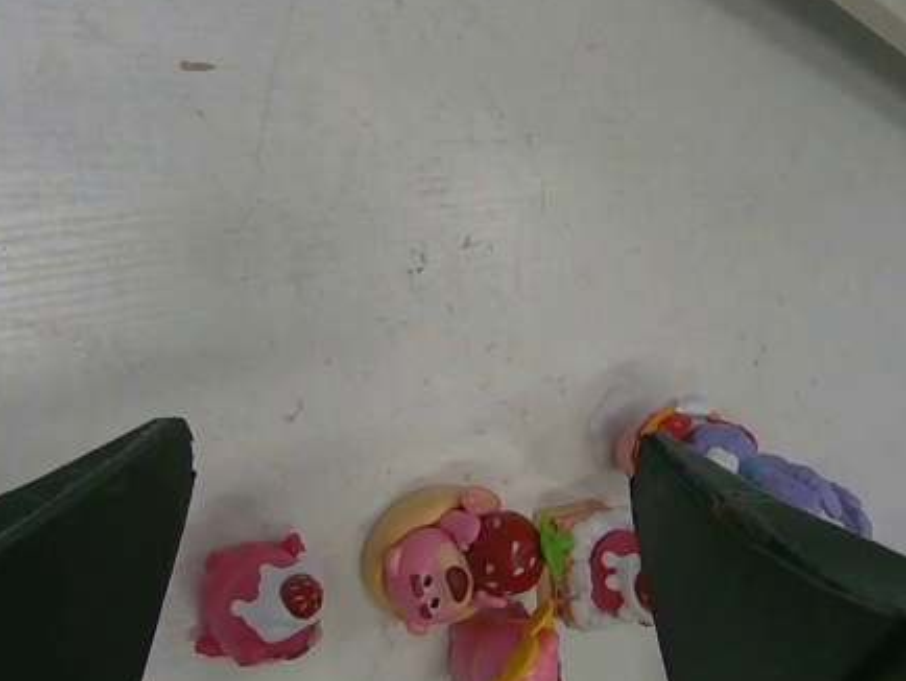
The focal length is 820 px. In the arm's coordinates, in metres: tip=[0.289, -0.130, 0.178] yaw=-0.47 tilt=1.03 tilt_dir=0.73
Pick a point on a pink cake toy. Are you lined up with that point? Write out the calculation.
Pink cake toy: at (257, 600)
Going straight down, the gripper lands at: (189, 411)
Error right in the picture ≈ 0.010 m
Error up in the picture ≈ -0.055 m
Picture right, in the arm's axes = (cos(yaw), sin(yaw)) = (cos(-0.47), sin(-0.47)) = (0.892, -0.453)
Picture up, in the arm's axes = (-sin(yaw), cos(yaw)) = (0.453, 0.892)
Move = error right · picture right + error up · picture up = 0.010 · (0.892, -0.453) + (-0.055) · (0.453, 0.892) = (-0.016, -0.054) m
Goal = tip + move = (0.289, -0.130) + (-0.016, -0.054) = (0.273, -0.184) m
Distance to move = √((-0.016)² + (-0.054)²) = 0.056 m
Lined up (within 0.02 m)? 0.056 ≥ 0.02, so no
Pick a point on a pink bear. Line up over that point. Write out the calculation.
Pink bear: at (437, 567)
Going straight down, the gripper lands at: (189, 411)
Error right in the picture ≈ 0.084 m
Error up in the picture ≈ -0.056 m
Picture right, in the arm's axes = (cos(yaw), sin(yaw)) = (cos(-0.47), sin(-0.47)) = (0.892, -0.453)
Picture up, in the arm's axes = (-sin(yaw), cos(yaw)) = (0.453, 0.892)
Move = error right · picture right + error up · picture up = 0.084 · (0.892, -0.453) + (-0.056) · (0.453, 0.892) = (0.050, -0.088) m
Goal = tip + move = (0.289, -0.130) + (0.050, -0.088) = (0.339, -0.218) m
Distance to move = √(0.050² + (-0.088)²) = 0.101 m
Lined up already (within 0.02 m)? 0.101 ≥ 0.02, so no
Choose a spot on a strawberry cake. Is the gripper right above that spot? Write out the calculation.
Strawberry cake: at (608, 560)
Going straight down, the gripper lands at: (189, 411)
Error right in the picture ≈ 0.161 m
Error up in the picture ≈ -0.061 m
Picture right, in the arm's axes = (cos(yaw), sin(yaw)) = (cos(-0.47), sin(-0.47)) = (0.892, -0.453)
Picture up, in the arm's axes = (-sin(yaw), cos(yaw)) = (0.453, 0.892)
Move = error right · picture right + error up · picture up = 0.161 · (0.892, -0.453) + (-0.061) · (0.453, 0.892) = (0.116, -0.127) m
Goal = tip + move = (0.289, -0.130) + (0.116, -0.127) = (0.405, -0.257) m
Distance to move = √(0.116² + (-0.127)²) = 0.172 m
Lined up (within 0.02 m)? 0.172 ≥ 0.02, so no
